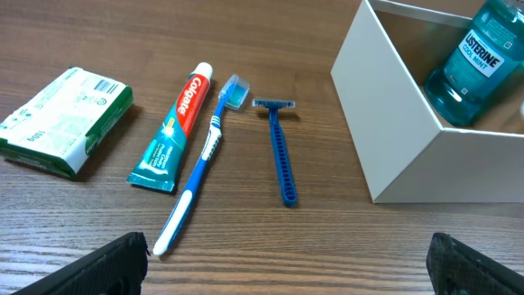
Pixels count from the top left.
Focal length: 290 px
[request] Suppose the picture were reflected as in a mirror. Where would the gripper sit relative to the toothpaste tube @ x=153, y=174, left or right?
A. right
B. left
[reply] B. left
[request] If the gripper pulled the toothpaste tube sideways toward itself, which way would the toothpaste tube slide, left or right, from the camera's view?
A. left
B. right
[reply] B. right
